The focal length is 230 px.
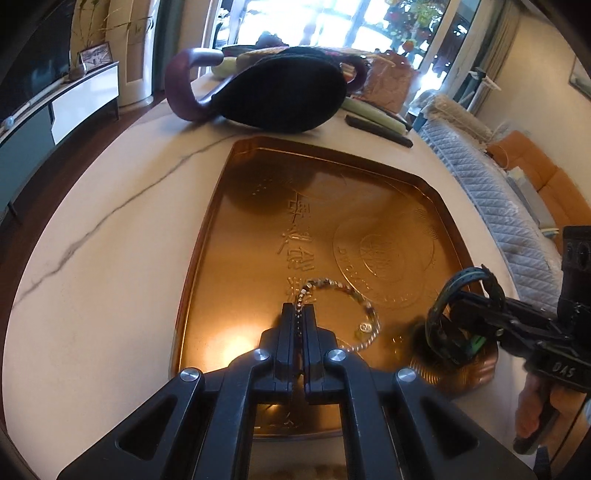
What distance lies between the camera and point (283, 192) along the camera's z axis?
193mm

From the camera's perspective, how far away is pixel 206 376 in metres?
0.072

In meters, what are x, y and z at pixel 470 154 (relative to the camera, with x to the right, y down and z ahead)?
(0.872, -0.478, 0.813)

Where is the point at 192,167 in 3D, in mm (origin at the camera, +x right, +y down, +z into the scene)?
(-98, -78, 187)

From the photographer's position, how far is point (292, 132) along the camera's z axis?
0.262 metres

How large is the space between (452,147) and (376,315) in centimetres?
127.6

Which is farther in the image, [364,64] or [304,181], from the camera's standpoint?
[364,64]

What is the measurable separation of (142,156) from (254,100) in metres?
0.132

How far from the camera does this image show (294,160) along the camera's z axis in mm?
229

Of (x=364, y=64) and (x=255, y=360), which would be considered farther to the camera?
(x=364, y=64)

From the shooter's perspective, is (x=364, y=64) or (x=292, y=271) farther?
(x=364, y=64)

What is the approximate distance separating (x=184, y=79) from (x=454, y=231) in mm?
344

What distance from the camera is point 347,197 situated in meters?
0.214

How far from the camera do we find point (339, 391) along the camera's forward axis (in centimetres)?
6.6

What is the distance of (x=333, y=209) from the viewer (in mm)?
197

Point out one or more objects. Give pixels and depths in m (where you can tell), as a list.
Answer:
- multicoloured beaded bracelet (343, 313)
- pale marble table (122, 236): 0.128 m
- embossed copper-coloured metal tray (207, 236): 0.146 m

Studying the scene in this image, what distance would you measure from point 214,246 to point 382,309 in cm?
12.3

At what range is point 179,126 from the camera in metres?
0.228
